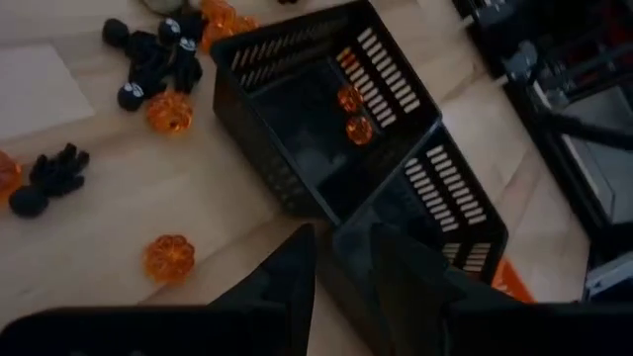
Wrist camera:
- more remote of pixel (220, 202) and pixel (507, 286): Pixel (507, 286)
- viewer distance to pixel (325, 104): 26.2 centimeters
- depth separation pixel (289, 262) to pixel (480, 196): 18.7 centimeters
- pixel (94, 278) observed depth: 14.3 centimeters
